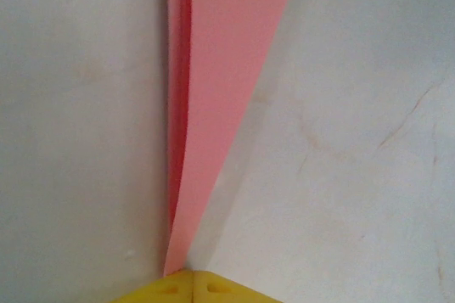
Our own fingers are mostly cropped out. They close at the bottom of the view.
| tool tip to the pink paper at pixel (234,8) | 0.074 metres |
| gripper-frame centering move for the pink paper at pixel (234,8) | 0.010 metres right; 0.071 metres up |
